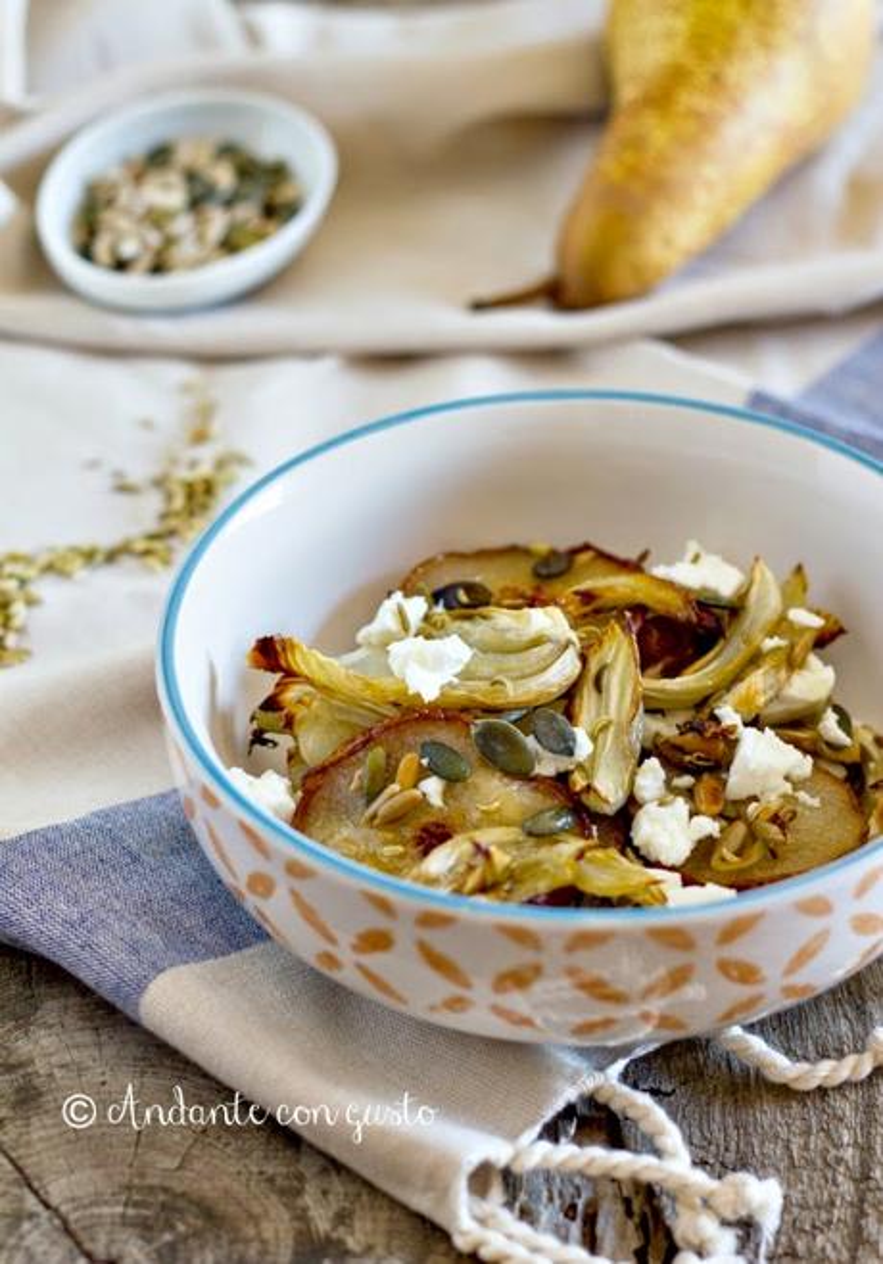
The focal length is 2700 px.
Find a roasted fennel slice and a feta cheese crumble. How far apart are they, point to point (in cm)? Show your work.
Roasted fennel slice: at (484, 676), depth: about 53.9 cm
Feta cheese crumble: at (703, 572), depth: about 57.2 cm
Offset across the image: about 5.2 cm
Depth offset = 57.2 - 53.9 = 3.3 cm
Distance = sqrt(offset across the image^2 + depth offset^2) = sqrt(5.2^2 + 3.3^2) = 6.2 cm
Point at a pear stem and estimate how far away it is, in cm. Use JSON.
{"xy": [519, 296], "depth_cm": 74.8}
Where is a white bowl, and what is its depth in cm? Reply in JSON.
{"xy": [171, 125], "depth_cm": 81.0}
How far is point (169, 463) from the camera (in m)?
0.697
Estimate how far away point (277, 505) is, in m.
0.578
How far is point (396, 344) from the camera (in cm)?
72.8
